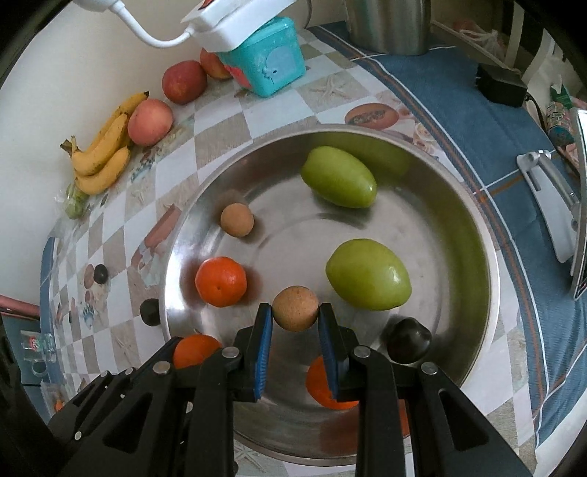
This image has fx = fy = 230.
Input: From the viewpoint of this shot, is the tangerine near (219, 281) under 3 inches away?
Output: No
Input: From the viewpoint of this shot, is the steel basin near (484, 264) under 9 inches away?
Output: Yes
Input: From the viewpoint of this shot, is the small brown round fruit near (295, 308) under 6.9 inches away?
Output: Yes
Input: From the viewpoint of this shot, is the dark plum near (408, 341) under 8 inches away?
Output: Yes
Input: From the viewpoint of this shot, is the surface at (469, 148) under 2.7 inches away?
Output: No
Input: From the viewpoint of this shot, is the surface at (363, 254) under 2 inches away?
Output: No
